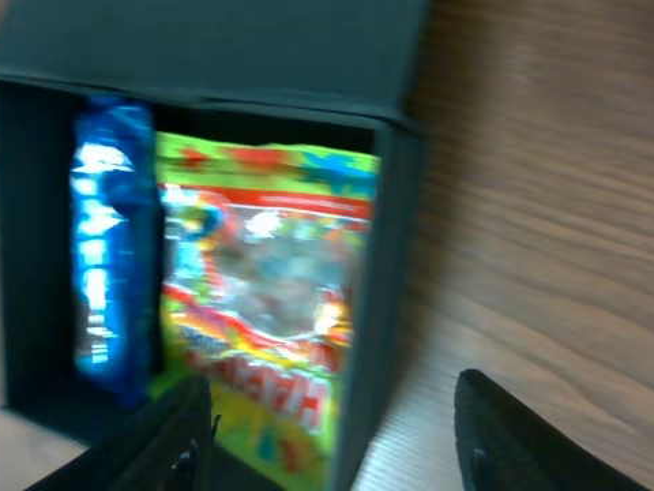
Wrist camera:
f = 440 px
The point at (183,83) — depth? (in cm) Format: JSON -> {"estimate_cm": 16.9}
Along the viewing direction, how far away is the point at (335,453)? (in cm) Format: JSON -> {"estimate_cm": 17.6}
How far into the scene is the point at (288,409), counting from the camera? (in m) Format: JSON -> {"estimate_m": 0.242}
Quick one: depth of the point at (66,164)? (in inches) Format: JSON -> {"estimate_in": 9.7}
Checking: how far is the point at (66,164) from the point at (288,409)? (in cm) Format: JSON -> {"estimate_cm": 18.4}
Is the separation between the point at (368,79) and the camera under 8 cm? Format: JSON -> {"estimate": false}
